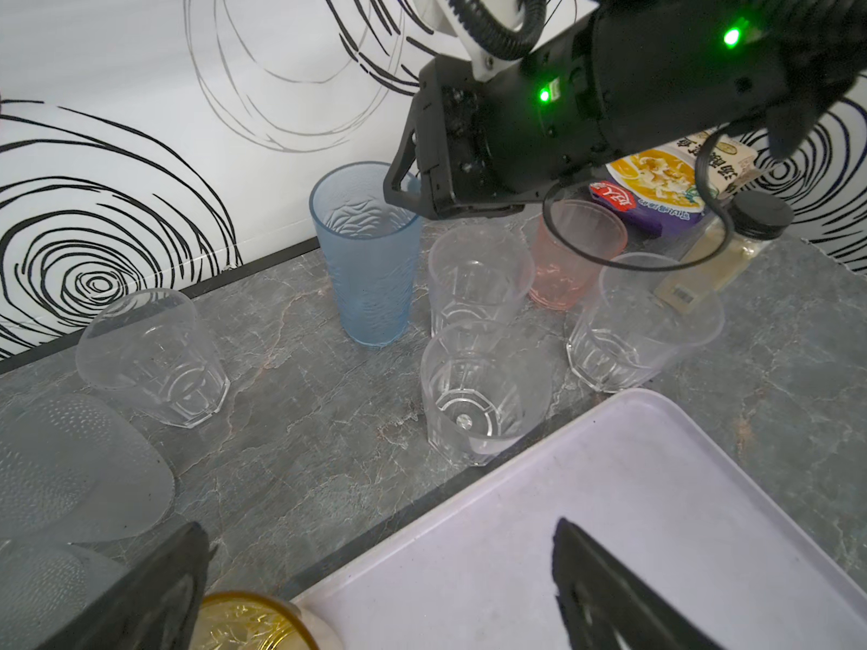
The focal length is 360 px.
How deep is the small bottle relative to the fingertips, in the gripper's pointing direction?
(A) 9.0 inches
(B) 4.2 inches
(A)
Lateral shift needed to align the end effector with the small bottle?
(A) left by 11.9 inches
(B) right by 11.9 inches
(B)
In the wrist camera's image, what's the vertical gap between the small bottle and the gripper's pointing direction?
(A) down by 1.4 inches
(B) up by 1.4 inches
(B)
